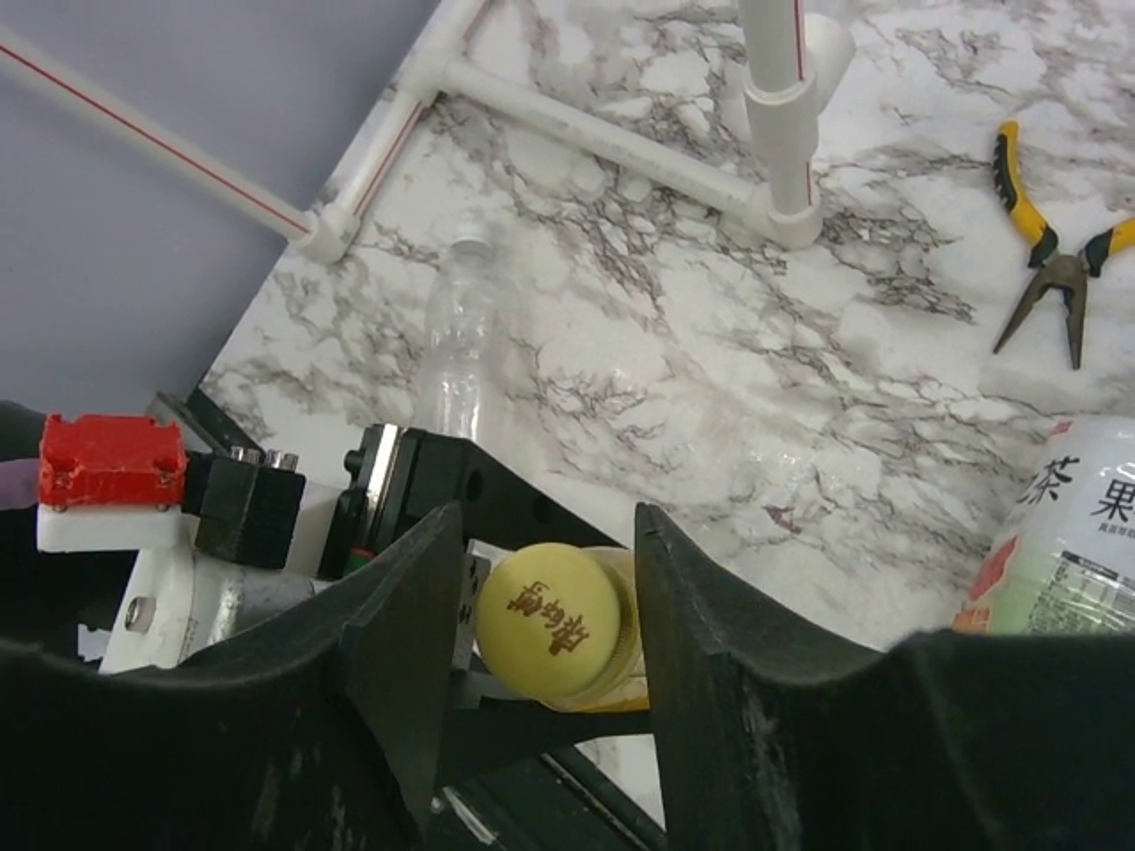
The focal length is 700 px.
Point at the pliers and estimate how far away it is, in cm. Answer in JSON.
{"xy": [1061, 273], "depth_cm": 40.9}
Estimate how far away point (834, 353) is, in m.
0.460
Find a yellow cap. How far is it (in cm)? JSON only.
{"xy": [550, 616], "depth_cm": 12.9}
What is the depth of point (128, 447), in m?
0.103
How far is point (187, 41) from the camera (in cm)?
54.6
